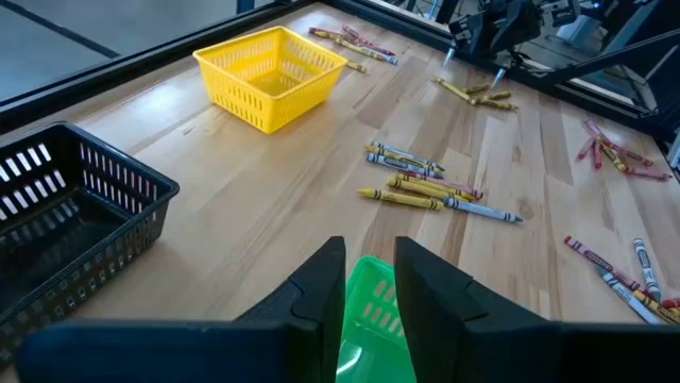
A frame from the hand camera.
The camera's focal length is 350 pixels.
Measured sideways from the fingers, the position of the black bin @ (86, 198) is 8in to the left.
Expressed in the hand's own frame, the displacement to the yellow plastic bin @ (270, 72) is 4in to the left, 2in up and 16in forward.
Lining my fingers up with the red crayon @ (631, 283) takes a sideways move of 11in to the right.
Measured along the approach axis, the fingertips are short of the red crayon @ (631, 283) by 8in.
